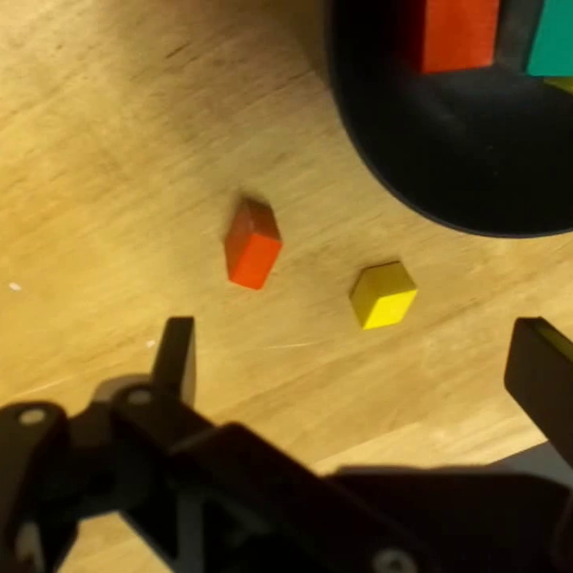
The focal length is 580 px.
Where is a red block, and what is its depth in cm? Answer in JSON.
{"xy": [459, 37], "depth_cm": 21.0}
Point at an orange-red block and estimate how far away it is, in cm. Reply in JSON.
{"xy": [253, 246], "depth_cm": 25.8}
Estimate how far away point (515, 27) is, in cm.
20.3
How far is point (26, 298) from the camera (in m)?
0.300
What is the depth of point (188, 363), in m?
0.134
